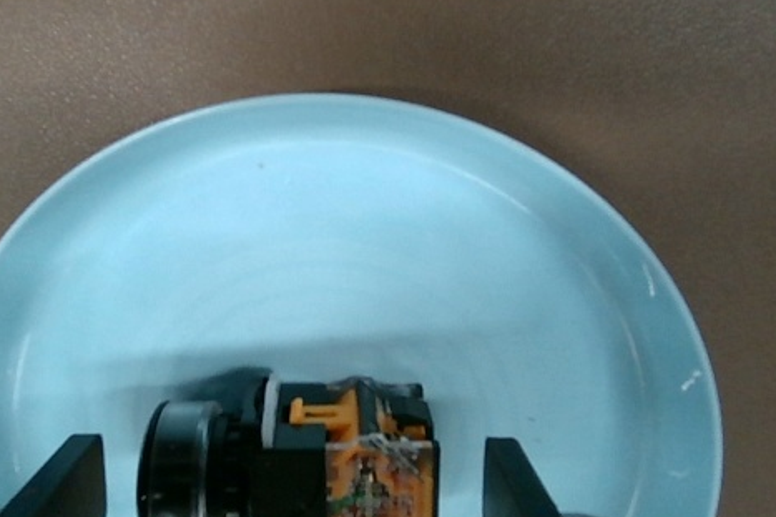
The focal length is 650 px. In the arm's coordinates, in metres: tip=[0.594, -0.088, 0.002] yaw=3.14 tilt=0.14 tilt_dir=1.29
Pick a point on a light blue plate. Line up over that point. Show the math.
Light blue plate: pixel (296, 223)
Where the gripper would land: (293, 471)
Error right in the image ~ 0.004 m
Error up in the image ~ 0.065 m
Image right, in the arm's axes = (cos(yaw), sin(yaw)) = (cos(3.14), sin(3.14)) = (-1.000, 0.002)
Image up, in the arm's axes = (-sin(yaw), cos(yaw)) = (-0.002, -1.000)
Move = error right * image right + error up * image up = 0.004 * (-1.000, 0.002) + 0.065 * (-0.002, -1.000) = (-0.004, -0.065) m
New position = tip + move = (0.594, -0.088) + (-0.004, -0.065) = (0.590, -0.153) m
Distance to move = sqrt((-0.004)**2 + (-0.065)**2) = 0.065 m
Lined up already (within 0.02 m)? 0.065 >= 0.02, so no
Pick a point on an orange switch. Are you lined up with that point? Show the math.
Orange switch: pixel (338, 477)
Where the gripper would land: (293, 471)
Error right in the image ~ 0.013 m
Error up in the image ~ 0.013 m
Image right, in the arm's axes = (cos(yaw), sin(yaw)) = (cos(3.14), sin(3.14)) = (-1.000, 0.002)
Image up, in the arm's axes = (-sin(yaw), cos(yaw)) = (-0.002, -1.000)
Move = error right * image right + error up * image up = 0.013 * (-1.000, 0.002) + 0.013 * (-0.002, -1.000) = (-0.013, -0.013) m
New position = tip + move = (0.594, -0.088) + (-0.013, -0.013) = (0.581, -0.101) m
Distance to move = sqrt((-0.013)**2 + (-0.013)**2) = 0.018 m
Lined up (within 0.02 m)? 0.018 < 0.02, so yes
